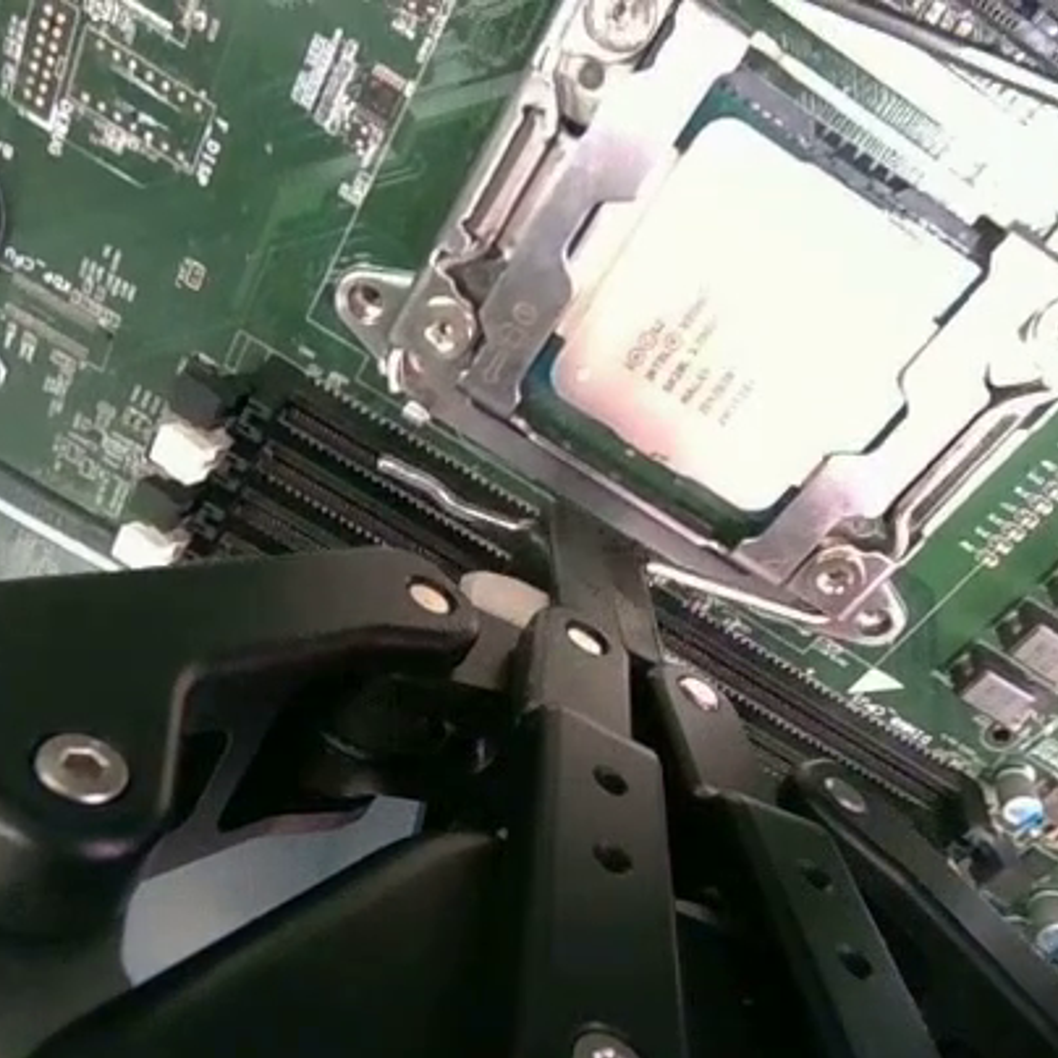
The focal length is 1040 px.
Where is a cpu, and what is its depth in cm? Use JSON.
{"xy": [768, 320], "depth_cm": 13.9}
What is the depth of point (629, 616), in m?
0.140
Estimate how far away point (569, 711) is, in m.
0.103
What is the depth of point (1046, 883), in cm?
19.4
